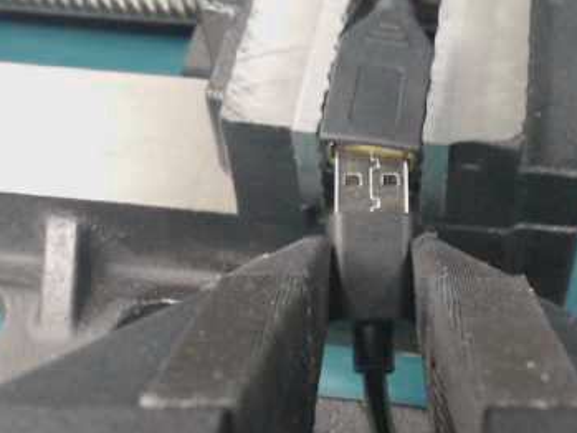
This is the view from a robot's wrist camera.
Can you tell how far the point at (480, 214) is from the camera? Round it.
From the viewpoint of this photo, the point at (480, 214) is 0.19 m away.
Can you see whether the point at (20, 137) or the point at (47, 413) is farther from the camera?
Between the point at (20, 137) and the point at (47, 413), the one lying at greater depth is the point at (20, 137).
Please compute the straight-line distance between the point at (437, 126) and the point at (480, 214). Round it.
The Euclidean distance from the point at (437, 126) to the point at (480, 214) measures 0.02 m.
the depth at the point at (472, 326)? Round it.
In this image, the depth of the point at (472, 326) is roughly 0.11 m.
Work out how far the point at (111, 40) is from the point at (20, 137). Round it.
Measured in 3D, the distance from the point at (111, 40) to the point at (20, 137) is 0.07 m.
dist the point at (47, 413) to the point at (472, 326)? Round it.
Going straight from the point at (47, 413) to the point at (472, 326) covers 0.04 m.
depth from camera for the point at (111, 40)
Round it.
The picture puts the point at (111, 40) at a depth of 0.28 m.
